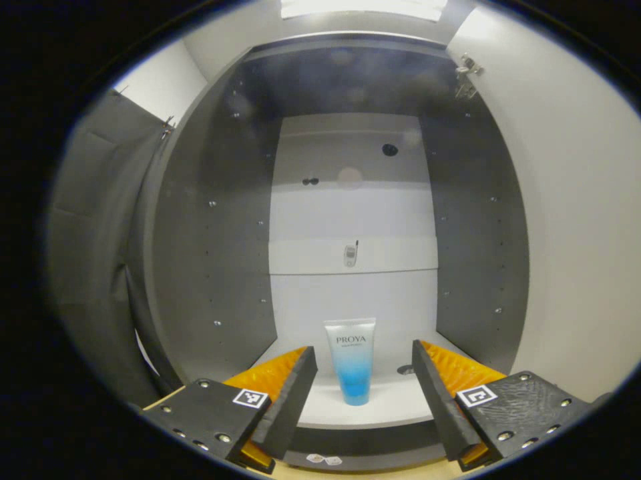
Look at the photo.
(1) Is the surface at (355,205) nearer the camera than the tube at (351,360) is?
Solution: no
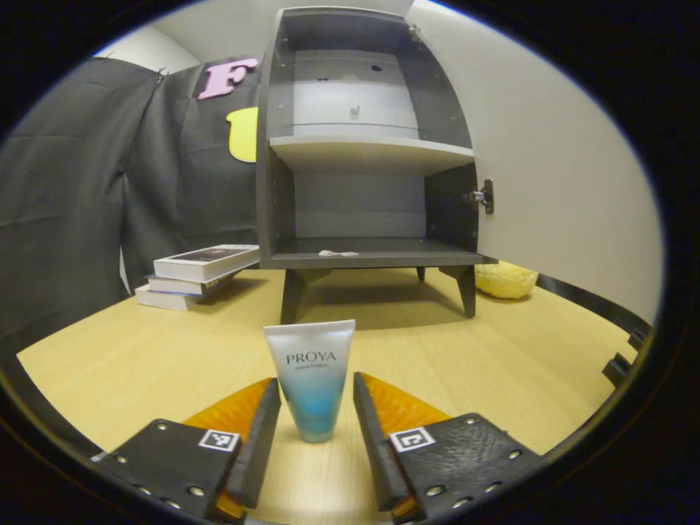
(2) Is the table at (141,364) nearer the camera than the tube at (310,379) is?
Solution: no
